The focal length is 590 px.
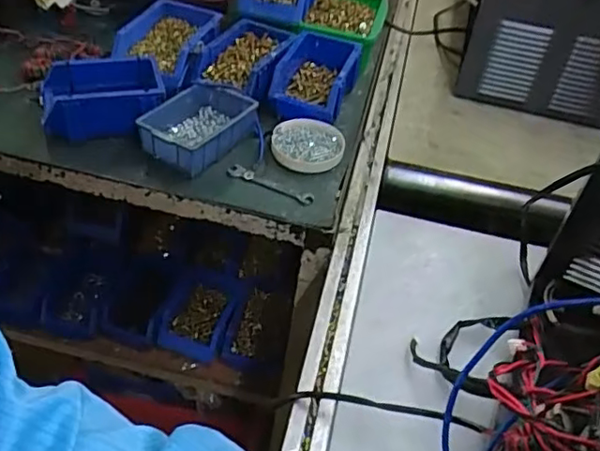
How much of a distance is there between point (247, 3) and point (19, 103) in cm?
42.2

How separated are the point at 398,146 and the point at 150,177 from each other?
15.26 inches

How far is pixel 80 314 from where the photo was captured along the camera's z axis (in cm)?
107.2

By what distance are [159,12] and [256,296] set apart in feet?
1.722

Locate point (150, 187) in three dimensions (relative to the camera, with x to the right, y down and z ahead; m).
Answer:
(-0.194, -0.049, 0.771)

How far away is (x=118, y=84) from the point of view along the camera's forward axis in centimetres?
82.0

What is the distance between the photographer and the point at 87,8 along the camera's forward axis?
42.59 inches

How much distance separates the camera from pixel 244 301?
1.097 m

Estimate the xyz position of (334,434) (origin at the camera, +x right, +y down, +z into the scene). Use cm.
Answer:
(3.2, 19.8, 56.6)

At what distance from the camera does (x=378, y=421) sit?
1.847 ft

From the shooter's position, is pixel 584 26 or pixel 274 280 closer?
pixel 584 26

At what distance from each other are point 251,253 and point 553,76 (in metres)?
0.631

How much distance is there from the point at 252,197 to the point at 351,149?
0.632 feet

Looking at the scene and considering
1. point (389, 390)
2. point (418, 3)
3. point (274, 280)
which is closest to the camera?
point (389, 390)

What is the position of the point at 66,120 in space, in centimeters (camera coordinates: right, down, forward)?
(-31.1, -14.0, 78.9)

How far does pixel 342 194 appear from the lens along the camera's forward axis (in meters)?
0.803

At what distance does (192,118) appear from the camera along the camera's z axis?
0.866m

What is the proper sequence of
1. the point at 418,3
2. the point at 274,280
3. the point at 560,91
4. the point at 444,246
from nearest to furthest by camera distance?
1. the point at 444,246
2. the point at 560,91
3. the point at 274,280
4. the point at 418,3

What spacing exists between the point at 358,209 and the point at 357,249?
68 millimetres

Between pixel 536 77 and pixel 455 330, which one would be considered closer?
pixel 455 330

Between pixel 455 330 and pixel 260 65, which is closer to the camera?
pixel 455 330

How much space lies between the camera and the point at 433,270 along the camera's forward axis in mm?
741

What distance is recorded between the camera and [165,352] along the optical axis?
1055mm
